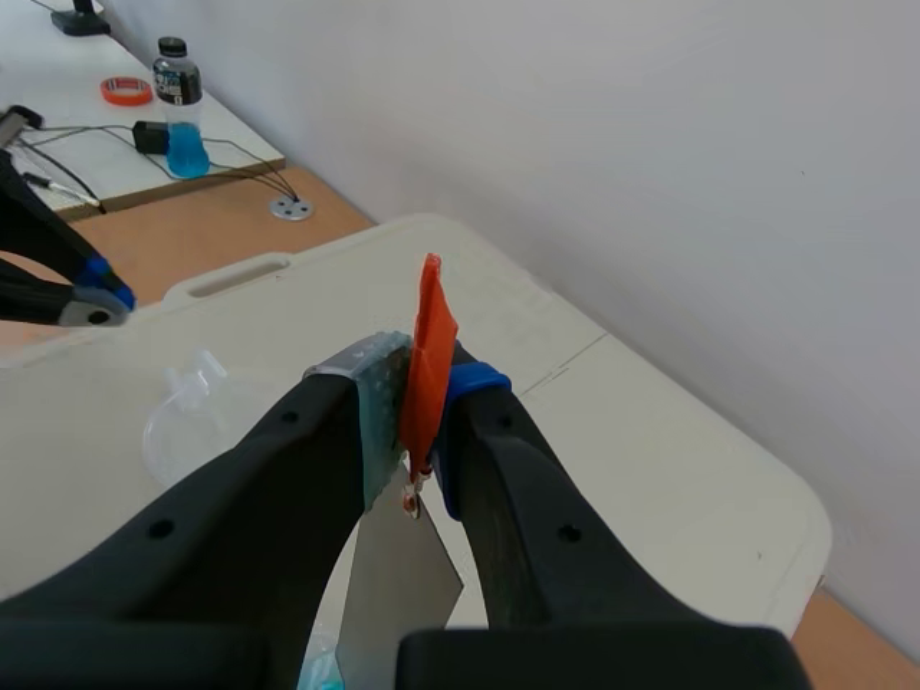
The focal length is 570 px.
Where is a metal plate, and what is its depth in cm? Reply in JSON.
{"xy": [285, 209], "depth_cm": 102.1}
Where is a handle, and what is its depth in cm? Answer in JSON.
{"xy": [250, 269], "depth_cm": 57.4}
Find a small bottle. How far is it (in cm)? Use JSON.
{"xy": [177, 78], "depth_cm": 88.6}
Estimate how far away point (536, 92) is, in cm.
70.9
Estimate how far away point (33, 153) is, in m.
0.955
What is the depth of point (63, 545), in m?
0.356
